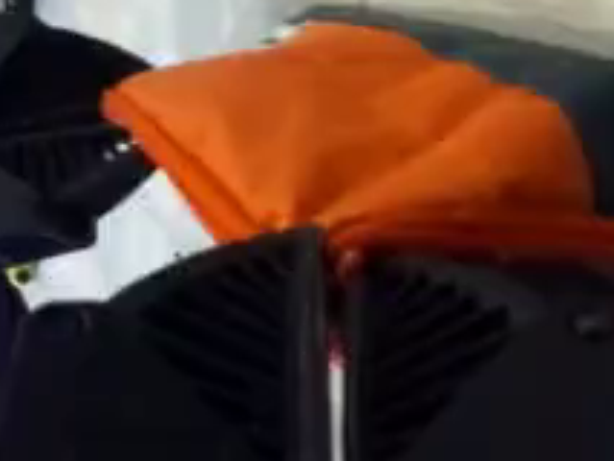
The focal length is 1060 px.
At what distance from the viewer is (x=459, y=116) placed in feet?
0.689

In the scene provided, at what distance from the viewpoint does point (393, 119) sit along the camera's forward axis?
21.1 centimetres

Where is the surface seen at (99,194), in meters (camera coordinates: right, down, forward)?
(-0.073, -0.013, 0.373)

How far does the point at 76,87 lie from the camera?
38.0 centimetres

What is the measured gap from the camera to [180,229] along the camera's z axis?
0.579 m

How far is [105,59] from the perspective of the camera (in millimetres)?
385

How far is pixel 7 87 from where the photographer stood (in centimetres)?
38.1

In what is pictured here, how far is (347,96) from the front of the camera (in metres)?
0.219

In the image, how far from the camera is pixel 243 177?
0.208 m

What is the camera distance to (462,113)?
0.210 m
